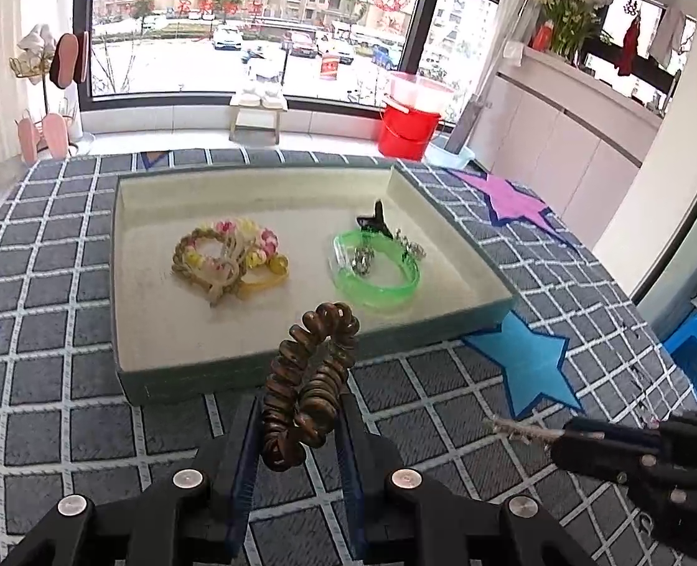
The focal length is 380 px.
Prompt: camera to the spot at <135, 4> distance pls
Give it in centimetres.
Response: Maybe 127.8 centimetres.

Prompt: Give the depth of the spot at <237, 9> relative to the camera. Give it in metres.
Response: Around 1.497 metres.

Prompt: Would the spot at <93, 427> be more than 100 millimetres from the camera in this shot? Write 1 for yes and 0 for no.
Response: 1

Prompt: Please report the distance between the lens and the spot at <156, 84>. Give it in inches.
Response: Close to 63.4 inches.

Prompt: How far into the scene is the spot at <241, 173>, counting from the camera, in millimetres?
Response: I'd estimate 337 millimetres.

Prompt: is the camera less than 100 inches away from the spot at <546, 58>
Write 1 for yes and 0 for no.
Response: 1

